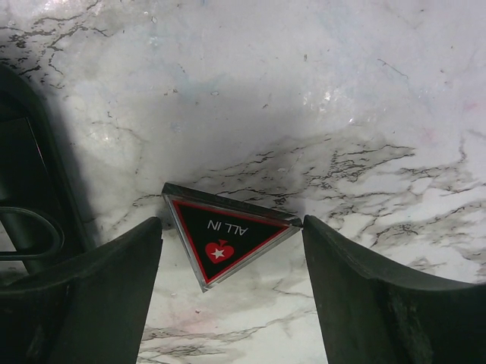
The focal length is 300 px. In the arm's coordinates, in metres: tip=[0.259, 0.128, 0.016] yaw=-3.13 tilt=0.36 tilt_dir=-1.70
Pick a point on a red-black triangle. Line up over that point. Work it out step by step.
Red-black triangle: pixel (223, 236)
Spot straight below the gripper: (233, 223)
Gap right in the image ≈ -0.005 m
Gap up in the image ≈ -0.005 m
Image right, in the arm's axes = (cos(yaw), sin(yaw)) = (cos(-3.13), sin(-3.13)) = (-1.000, -0.012)
Image up, in the arm's axes = (-sin(yaw), cos(yaw)) = (0.012, -1.000)
Move = gap right × image right + gap up × image up = -0.005 × (-1.000, -0.012) + (-0.005) × (0.012, -1.000) = (0.005, 0.005) m
Target = tip + move = (0.259, 0.128) + (0.005, 0.005) = (0.264, 0.133) m
Distance to move = √(0.005² + 0.005²) = 0.007 m
Lined up before moving (within 0.02 m)? 0.007 < 0.02, so yes
